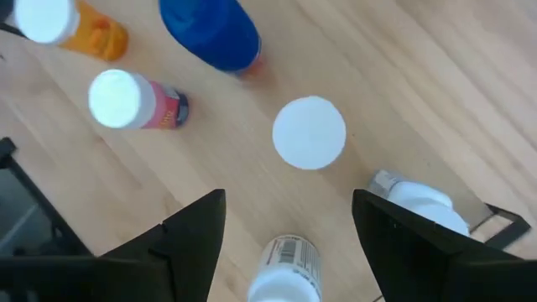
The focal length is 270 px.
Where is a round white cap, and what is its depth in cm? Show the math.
Position in the image: (308, 129)
Edge pixels: (309, 96), (309, 169)
Apparent span = 169 − 96 = 73 px
Physical span ≈ 4.5 cm
Depth = focal length × physical span ÷ apparent span = 270 × 4.5 ÷ 73 = 16.6 cm
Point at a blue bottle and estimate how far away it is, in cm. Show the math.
Position in the image: (210, 24)
Edge pixels: (174, 36), (259, 36)
Apparent span = 259 − 174 = 85 px
Physical span ≈ 5.0 cm
Depth = focal length × physical span ÷ apparent span = 270 × 5.0 ÷ 85 = 15.9 cm
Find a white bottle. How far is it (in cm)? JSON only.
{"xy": [413, 195], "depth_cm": 16.1}
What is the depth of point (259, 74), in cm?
23.5
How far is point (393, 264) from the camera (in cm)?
8.0
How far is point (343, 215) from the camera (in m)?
0.233
